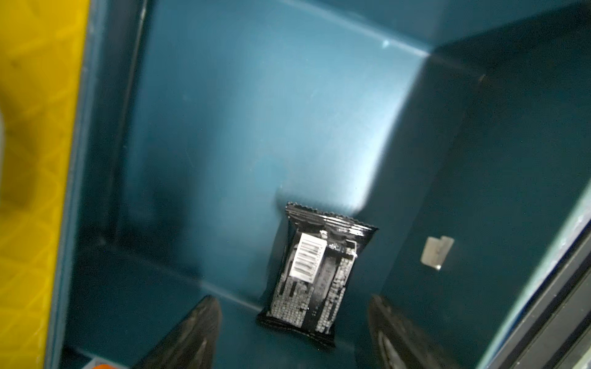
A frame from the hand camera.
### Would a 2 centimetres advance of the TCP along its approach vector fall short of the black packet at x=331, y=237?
Yes

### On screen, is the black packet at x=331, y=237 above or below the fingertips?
Above

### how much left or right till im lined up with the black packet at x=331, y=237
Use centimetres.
Right by 2.3 centimetres

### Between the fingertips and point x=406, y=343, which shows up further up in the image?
The fingertips

